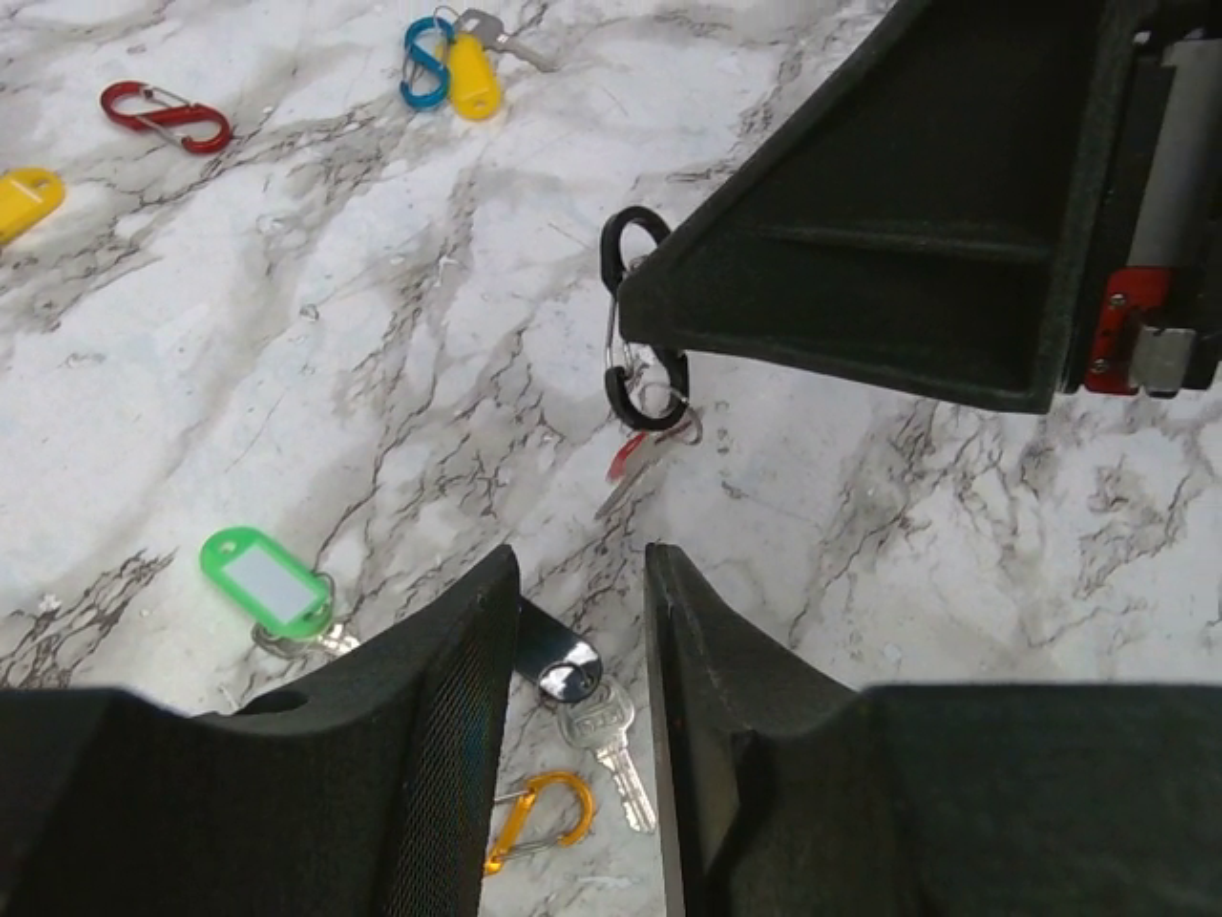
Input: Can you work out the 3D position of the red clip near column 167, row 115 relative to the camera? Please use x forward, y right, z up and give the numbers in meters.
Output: (0.304, -0.185, 0.145)
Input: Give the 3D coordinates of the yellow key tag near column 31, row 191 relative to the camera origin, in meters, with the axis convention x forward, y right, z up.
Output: (0.285, -0.226, 0.106)
